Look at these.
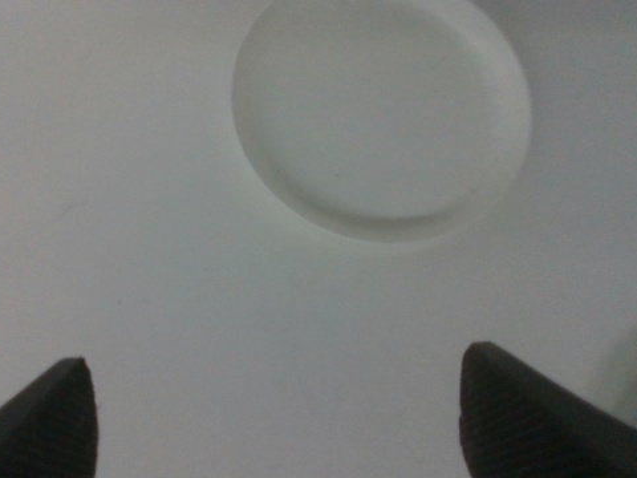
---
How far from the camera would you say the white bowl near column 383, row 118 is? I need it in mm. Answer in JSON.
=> {"value_mm": 374}
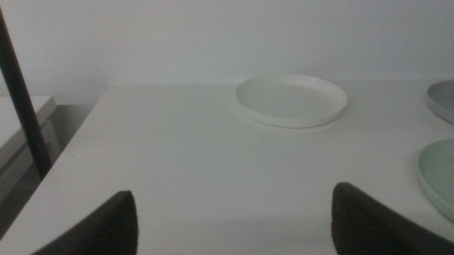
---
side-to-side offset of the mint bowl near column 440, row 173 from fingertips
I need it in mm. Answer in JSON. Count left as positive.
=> {"left_mm": -247}
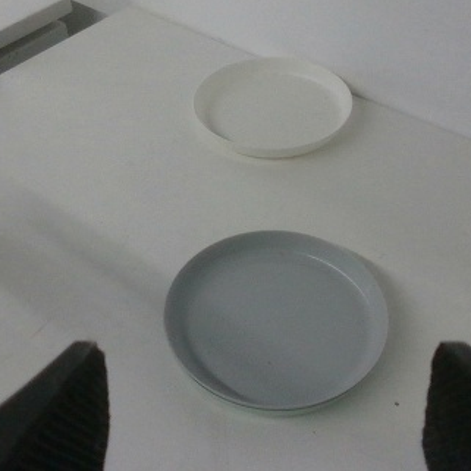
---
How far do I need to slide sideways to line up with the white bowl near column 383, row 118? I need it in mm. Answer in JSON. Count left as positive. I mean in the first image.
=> {"left_mm": -71}
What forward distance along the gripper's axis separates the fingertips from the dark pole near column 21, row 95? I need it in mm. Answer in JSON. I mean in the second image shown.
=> {"value_mm": 291}
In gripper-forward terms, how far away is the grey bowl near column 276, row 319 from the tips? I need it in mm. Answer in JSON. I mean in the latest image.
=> {"value_mm": 395}
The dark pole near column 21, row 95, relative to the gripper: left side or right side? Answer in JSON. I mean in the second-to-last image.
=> {"value": "left"}
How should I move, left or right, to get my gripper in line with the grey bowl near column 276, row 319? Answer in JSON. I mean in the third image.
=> {"value": "right"}
